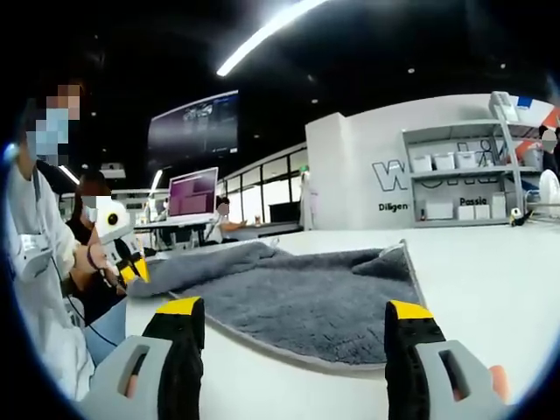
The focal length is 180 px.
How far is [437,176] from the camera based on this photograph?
1.719 metres

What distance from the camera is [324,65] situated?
1795 mm

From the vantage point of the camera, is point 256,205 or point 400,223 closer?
point 400,223

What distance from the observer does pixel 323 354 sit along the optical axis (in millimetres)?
115

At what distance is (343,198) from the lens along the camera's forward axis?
278.7 cm

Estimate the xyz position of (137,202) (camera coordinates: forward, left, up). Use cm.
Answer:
(482.5, 535.9, 57.3)

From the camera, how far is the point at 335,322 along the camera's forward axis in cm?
16.1

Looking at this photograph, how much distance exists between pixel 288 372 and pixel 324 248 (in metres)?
0.546

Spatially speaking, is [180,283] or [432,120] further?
[432,120]

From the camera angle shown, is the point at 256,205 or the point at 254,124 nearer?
the point at 254,124

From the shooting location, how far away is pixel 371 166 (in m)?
2.654

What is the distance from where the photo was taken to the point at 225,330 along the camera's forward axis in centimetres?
16.4

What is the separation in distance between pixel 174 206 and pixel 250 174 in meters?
4.624

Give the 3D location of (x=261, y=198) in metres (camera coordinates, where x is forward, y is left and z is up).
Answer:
(5.090, 0.826, 0.575)

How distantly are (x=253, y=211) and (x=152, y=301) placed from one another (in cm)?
517.6

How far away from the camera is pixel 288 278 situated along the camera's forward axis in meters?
0.314

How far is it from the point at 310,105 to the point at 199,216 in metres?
2.911
